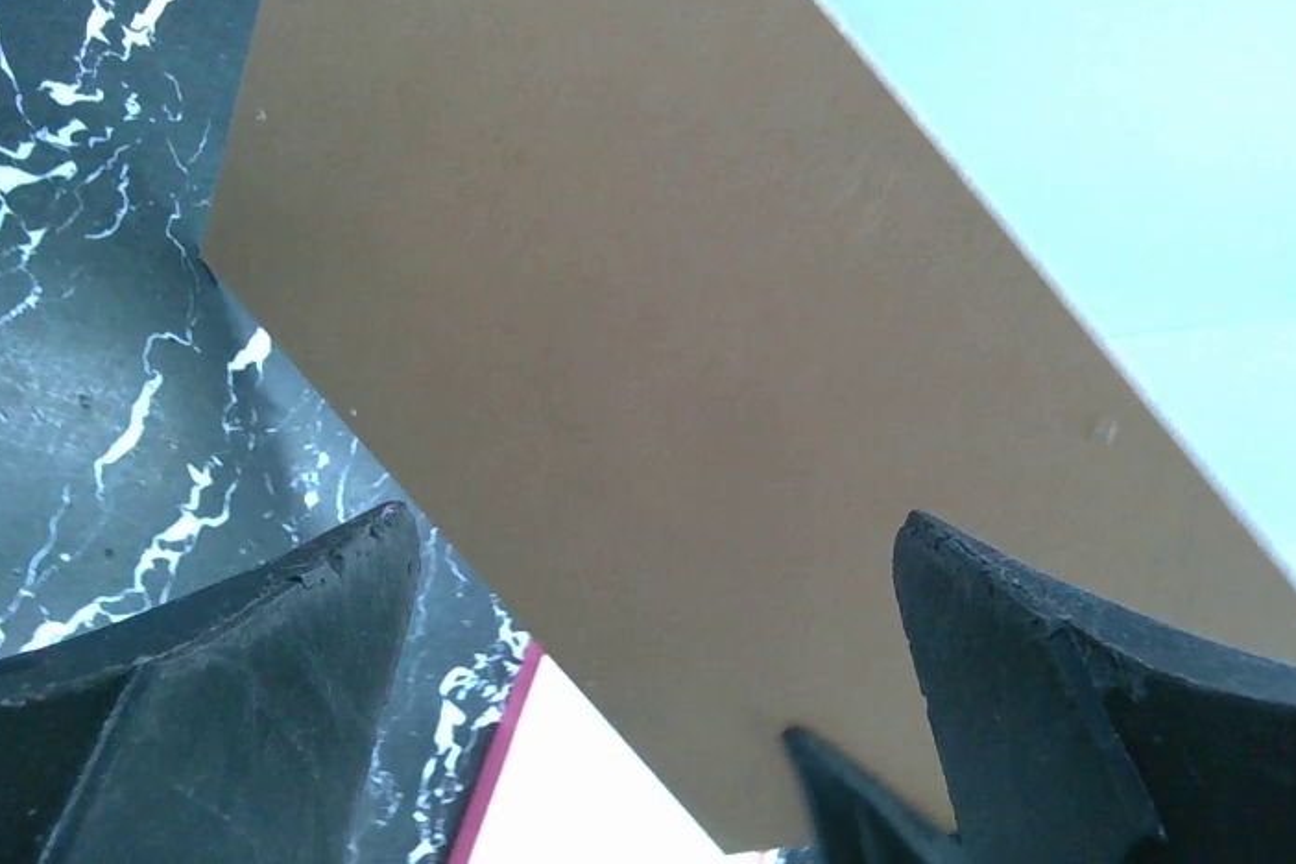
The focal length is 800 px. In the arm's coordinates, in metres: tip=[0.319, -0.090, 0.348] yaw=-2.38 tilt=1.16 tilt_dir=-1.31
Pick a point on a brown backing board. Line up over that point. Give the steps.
Brown backing board: pixel (656, 301)
Where the gripper would land: (136, 493)
Gap right in the image ~ 0.071 m
Gap up in the image ~ 0.062 m
Image right, in the arm's axes = (cos(yaw), sin(yaw)) = (cos(-2.38), sin(-2.38)) = (-0.724, -0.690)
Image up, in the arm's axes = (-sin(yaw), cos(yaw)) = (0.690, -0.724)
Move = gap right * image right + gap up * image up = 0.071 * (-0.724, -0.690) + 0.062 * (0.690, -0.724) = (-0.009, -0.094) m
New position = tip + move = (0.319, -0.090) + (-0.009, -0.094) = (0.310, -0.184) m
Length of the move = sqrt((-0.009)**2 + (-0.094)**2) = 0.094 m
Already lined up (within 0.02 m)? 0.094 >= 0.02, so no
